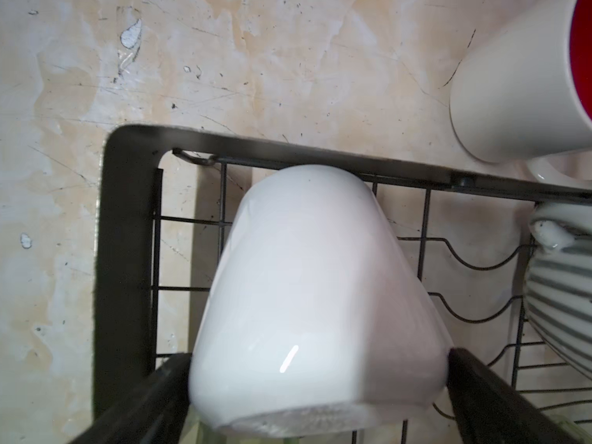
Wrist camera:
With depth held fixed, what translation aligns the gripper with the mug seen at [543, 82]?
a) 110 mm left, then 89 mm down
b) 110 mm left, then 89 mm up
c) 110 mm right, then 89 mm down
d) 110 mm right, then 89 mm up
d
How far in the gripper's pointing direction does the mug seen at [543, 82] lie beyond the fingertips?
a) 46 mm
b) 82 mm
b
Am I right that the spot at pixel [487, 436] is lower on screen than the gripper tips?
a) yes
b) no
a
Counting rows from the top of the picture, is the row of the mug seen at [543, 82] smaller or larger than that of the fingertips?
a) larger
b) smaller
b
